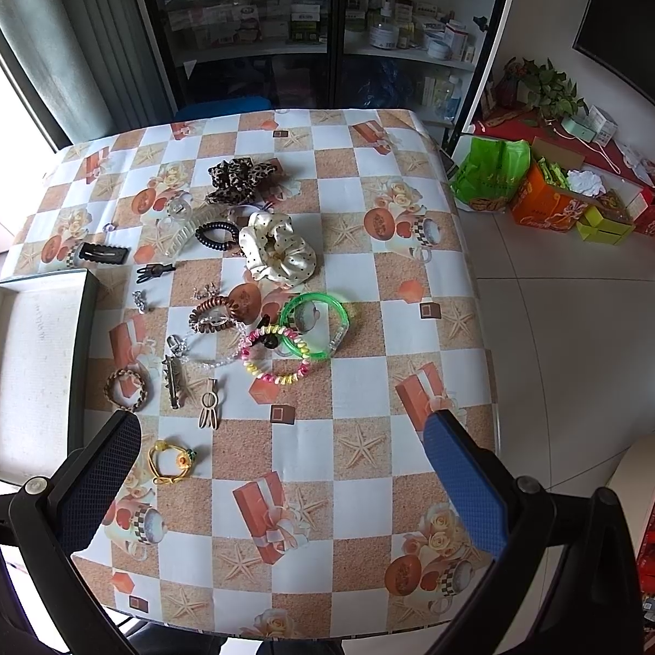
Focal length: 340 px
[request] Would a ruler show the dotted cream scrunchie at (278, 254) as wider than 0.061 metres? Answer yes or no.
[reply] yes
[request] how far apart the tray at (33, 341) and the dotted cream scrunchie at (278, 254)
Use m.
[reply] about 0.366 metres
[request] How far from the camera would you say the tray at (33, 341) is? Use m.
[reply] about 0.383 metres
